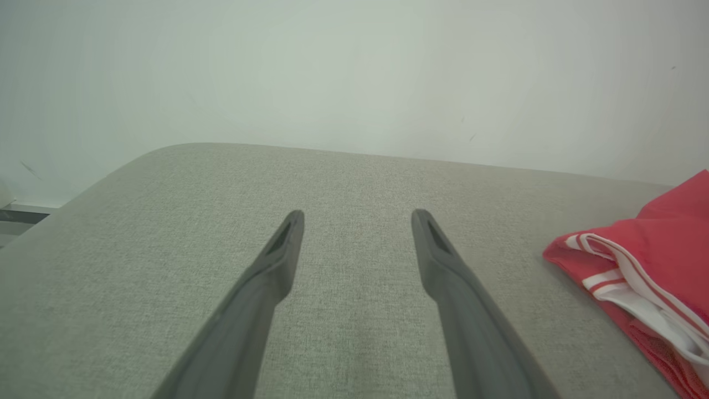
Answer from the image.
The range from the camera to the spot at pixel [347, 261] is 22.5 cm.
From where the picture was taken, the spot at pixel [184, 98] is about 54.4 cm away.
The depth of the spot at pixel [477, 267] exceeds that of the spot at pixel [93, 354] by 7.4 cm.
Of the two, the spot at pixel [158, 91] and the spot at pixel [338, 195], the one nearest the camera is the spot at pixel [338, 195].
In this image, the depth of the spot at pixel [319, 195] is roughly 30.4 cm.
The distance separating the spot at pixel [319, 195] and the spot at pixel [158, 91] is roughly 48.9 cm.
